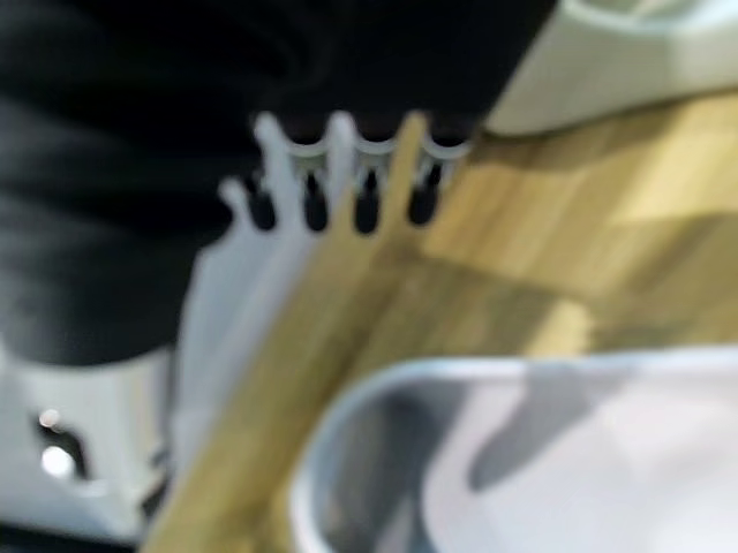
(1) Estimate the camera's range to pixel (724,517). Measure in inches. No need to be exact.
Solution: ~4 inches
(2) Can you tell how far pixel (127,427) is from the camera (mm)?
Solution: ~113 millimetres
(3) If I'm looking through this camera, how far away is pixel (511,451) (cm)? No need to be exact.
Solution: ~16 centimetres
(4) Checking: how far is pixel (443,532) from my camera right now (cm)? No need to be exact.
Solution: ~17 centimetres
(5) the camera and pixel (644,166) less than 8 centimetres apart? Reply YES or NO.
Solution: NO
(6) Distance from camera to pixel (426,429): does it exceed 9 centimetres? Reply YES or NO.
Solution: YES
